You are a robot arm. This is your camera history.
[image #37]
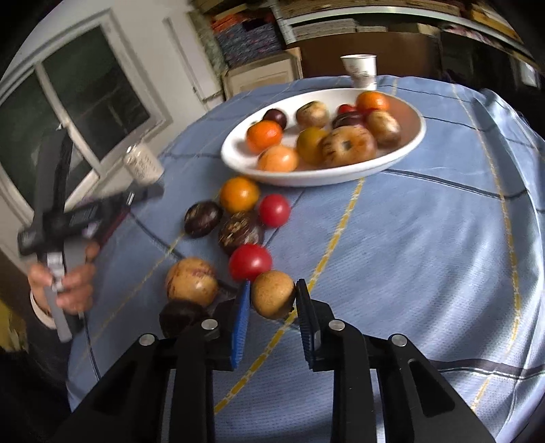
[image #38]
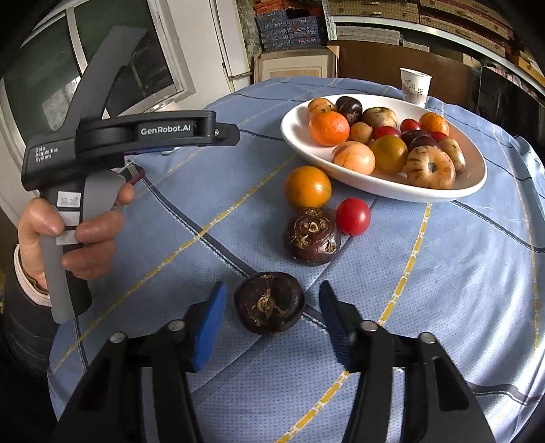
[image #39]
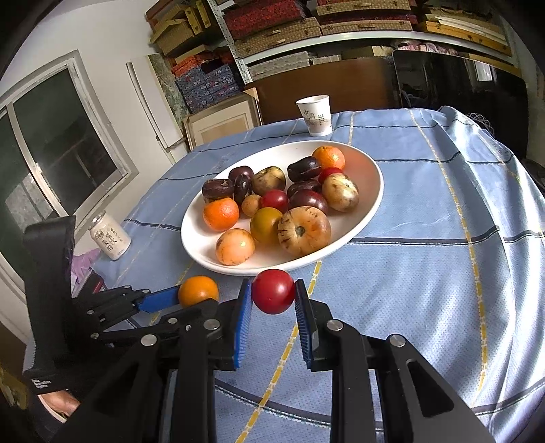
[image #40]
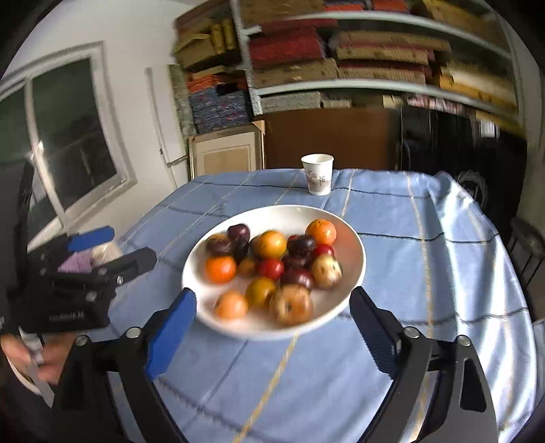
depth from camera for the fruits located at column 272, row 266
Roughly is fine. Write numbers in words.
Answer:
Twenty-five centimetres.
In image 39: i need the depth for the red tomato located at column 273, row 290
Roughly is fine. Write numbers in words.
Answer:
Twelve centimetres.
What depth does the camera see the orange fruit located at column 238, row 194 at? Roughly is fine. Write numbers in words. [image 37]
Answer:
Nineteen centimetres.
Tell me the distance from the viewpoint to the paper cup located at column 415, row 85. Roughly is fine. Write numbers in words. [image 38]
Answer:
Twenty-eight centimetres.
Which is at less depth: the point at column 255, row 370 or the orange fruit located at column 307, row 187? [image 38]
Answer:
The point at column 255, row 370.
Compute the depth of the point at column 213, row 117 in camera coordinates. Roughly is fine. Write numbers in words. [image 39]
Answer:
One hundred thirty centimetres.
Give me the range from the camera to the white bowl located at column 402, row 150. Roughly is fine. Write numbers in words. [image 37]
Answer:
Fourteen centimetres.
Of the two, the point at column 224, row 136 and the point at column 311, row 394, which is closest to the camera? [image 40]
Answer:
The point at column 311, row 394.
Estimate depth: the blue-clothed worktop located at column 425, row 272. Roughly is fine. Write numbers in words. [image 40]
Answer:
Twenty-four centimetres.
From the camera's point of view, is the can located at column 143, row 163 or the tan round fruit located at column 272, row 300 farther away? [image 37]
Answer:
The can.
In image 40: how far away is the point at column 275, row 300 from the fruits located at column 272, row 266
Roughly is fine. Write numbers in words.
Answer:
Five centimetres.
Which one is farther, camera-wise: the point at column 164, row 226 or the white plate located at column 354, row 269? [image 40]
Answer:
The point at column 164, row 226.
